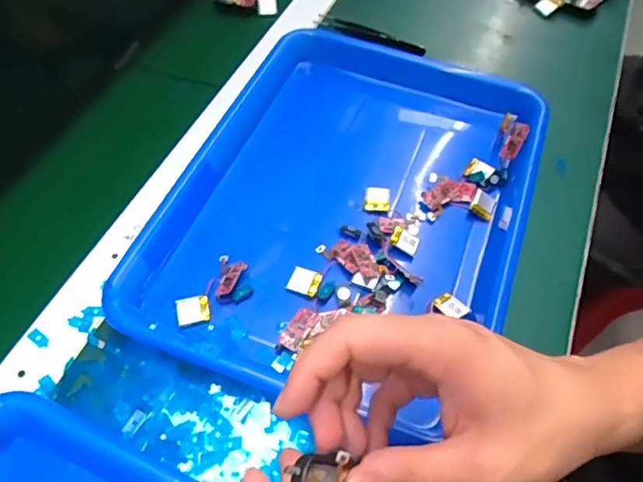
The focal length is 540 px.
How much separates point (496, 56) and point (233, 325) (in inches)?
14.88

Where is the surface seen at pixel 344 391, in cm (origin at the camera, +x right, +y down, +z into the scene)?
(1.0, 6.9, 24.7)

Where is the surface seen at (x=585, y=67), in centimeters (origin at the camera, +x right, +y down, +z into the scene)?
(26.5, -17.4, 54.2)

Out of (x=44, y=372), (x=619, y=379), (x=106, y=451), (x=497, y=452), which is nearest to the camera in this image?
(x=497, y=452)

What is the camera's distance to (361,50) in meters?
0.50

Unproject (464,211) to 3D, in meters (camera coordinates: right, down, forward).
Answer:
(0.112, -0.023, 0.423)

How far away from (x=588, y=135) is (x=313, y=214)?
265 millimetres

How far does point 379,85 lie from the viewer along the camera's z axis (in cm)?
50.0

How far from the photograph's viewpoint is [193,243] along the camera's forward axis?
1.286 ft

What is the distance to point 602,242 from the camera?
66.7cm

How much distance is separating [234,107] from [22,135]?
18.93 inches

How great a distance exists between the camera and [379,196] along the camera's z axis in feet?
1.39

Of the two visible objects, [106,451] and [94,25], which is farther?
[94,25]

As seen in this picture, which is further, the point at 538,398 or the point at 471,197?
the point at 471,197

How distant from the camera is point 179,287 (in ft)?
1.23

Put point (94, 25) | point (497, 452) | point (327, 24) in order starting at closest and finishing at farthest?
point (497, 452), point (327, 24), point (94, 25)

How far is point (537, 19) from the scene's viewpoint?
1.897 feet

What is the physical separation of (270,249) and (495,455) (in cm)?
22.9

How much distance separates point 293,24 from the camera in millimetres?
1073

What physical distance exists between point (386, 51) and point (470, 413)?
0.37 meters

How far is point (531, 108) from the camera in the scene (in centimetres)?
46.7

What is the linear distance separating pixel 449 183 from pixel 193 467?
274mm

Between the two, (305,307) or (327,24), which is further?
(327,24)
